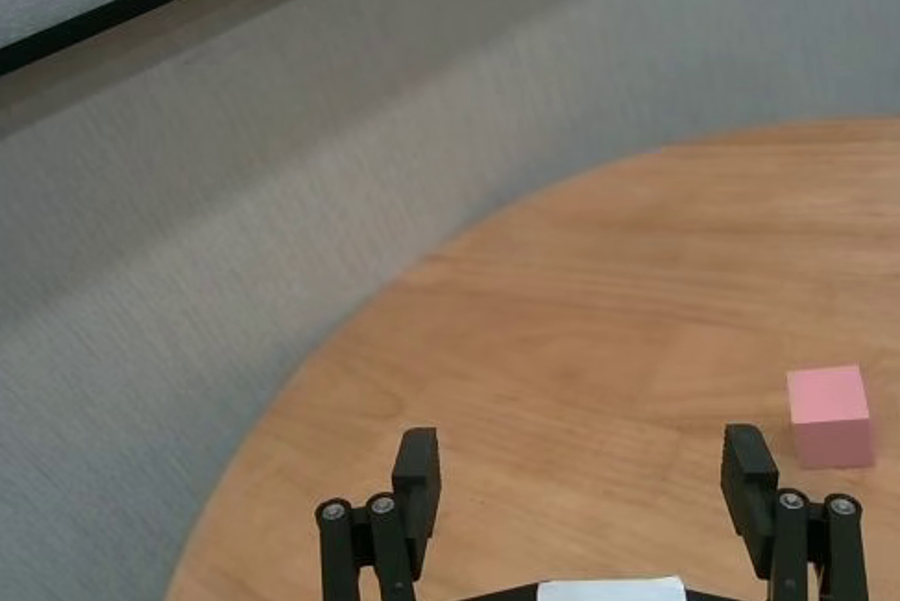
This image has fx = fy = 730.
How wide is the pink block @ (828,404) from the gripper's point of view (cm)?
2.9 cm
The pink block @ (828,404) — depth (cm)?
29.9 cm
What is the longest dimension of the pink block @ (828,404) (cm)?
4.1 cm
